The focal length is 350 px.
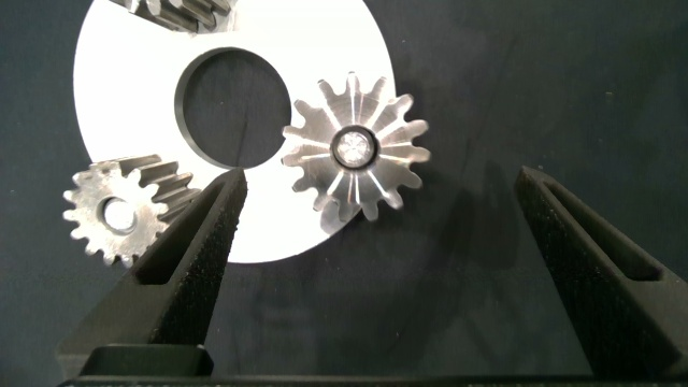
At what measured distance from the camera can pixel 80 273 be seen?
0.176m

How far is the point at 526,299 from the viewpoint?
0.167 metres

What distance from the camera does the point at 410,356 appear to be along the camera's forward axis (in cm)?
17.6

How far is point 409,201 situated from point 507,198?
0.044 meters

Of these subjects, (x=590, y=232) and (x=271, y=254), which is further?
(x=271, y=254)

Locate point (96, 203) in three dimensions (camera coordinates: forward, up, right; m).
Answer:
(0.129, -0.004, -0.094)

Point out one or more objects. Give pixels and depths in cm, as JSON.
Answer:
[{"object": "larger gear", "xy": [355, 151], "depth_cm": 11.1}]

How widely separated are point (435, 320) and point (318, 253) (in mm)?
67

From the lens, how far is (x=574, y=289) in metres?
0.091

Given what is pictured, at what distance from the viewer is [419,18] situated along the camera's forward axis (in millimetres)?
141

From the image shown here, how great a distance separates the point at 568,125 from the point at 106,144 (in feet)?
0.650

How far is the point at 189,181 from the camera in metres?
0.151

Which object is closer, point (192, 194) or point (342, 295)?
point (192, 194)

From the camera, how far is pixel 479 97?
146mm

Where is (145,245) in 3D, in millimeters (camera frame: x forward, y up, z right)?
(132, -20, -77)

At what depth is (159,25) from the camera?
12.7 centimetres

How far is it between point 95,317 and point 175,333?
1.5cm

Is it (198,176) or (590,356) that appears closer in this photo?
(590,356)
